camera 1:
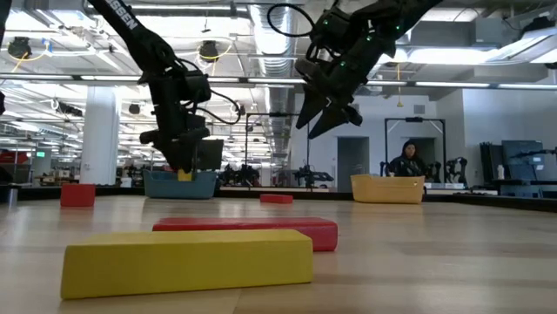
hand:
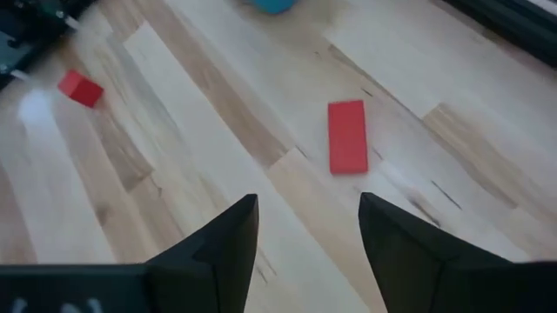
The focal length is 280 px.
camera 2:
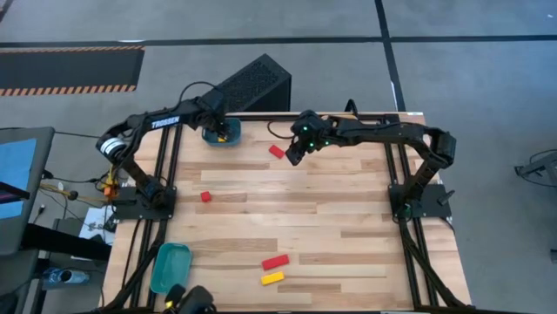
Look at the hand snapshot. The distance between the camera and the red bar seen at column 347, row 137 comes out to 230 mm.
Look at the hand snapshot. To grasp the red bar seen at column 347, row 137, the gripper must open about 30 mm.
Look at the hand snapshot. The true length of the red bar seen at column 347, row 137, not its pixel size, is 62 mm.
